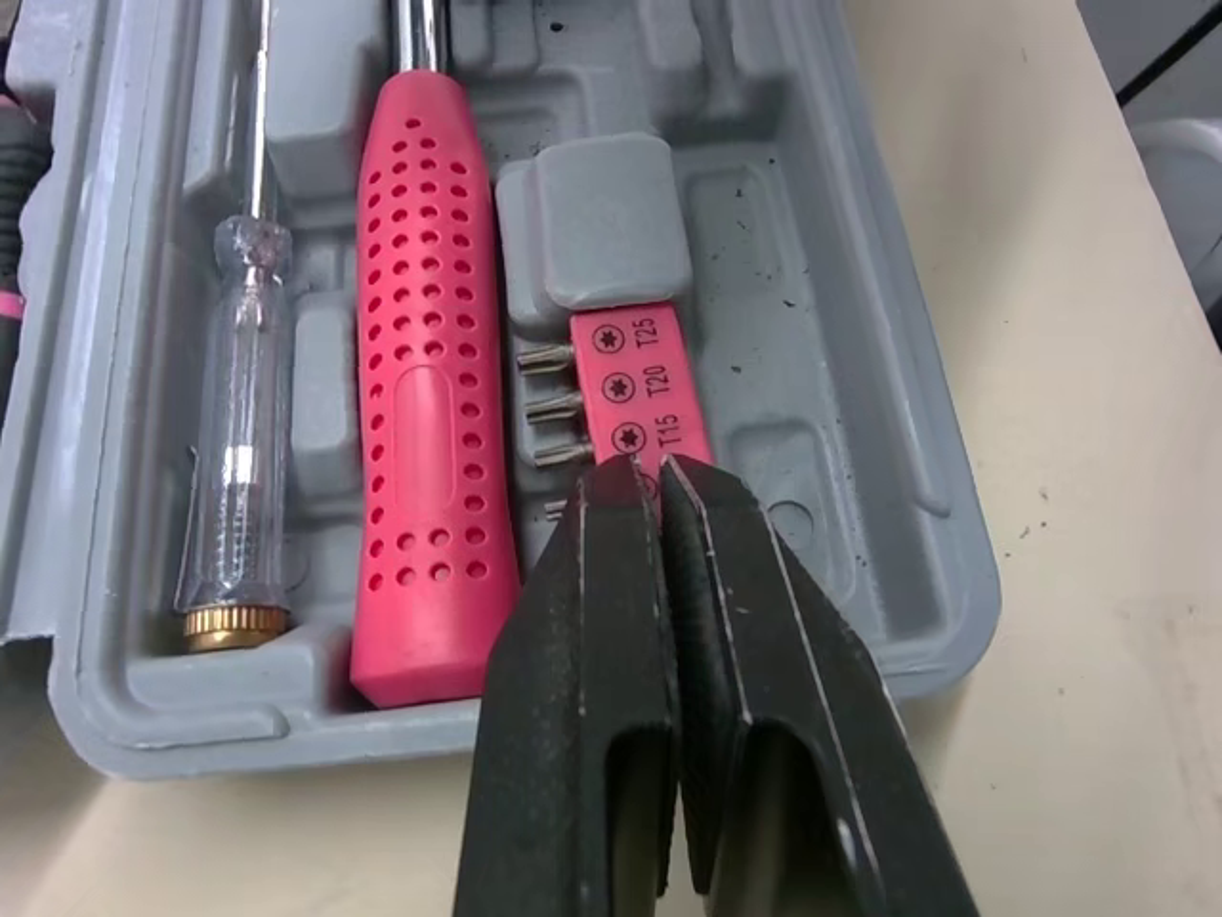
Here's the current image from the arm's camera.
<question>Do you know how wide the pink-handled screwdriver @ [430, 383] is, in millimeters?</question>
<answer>To fit around the pink-handled screwdriver @ [430, 383], the fingers should spread 21 millimeters.</answer>
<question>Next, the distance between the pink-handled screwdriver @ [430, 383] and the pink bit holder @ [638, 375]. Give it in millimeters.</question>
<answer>Between the pink-handled screwdriver @ [430, 383] and the pink bit holder @ [638, 375], the distance is 31 millimeters.</answer>
